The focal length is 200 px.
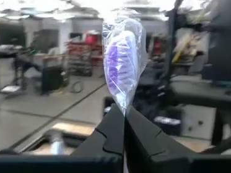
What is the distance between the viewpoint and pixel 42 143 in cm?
72.4

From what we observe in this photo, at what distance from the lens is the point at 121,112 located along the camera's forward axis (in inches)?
3.74

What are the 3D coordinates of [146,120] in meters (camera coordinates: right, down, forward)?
(0.013, 0.014, 0.086)

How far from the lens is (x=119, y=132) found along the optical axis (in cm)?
7.6

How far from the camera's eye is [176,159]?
0.046 m

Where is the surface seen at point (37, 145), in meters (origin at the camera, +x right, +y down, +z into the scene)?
(-0.275, 0.208, 0.695)

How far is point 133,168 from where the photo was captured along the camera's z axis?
0.270ft

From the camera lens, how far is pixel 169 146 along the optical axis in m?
0.065

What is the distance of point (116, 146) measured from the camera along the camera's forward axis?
65mm

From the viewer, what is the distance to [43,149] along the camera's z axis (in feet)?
2.259

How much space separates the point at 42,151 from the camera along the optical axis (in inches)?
26.57

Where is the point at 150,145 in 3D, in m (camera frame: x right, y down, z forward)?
(0.011, 0.019, 0.066)
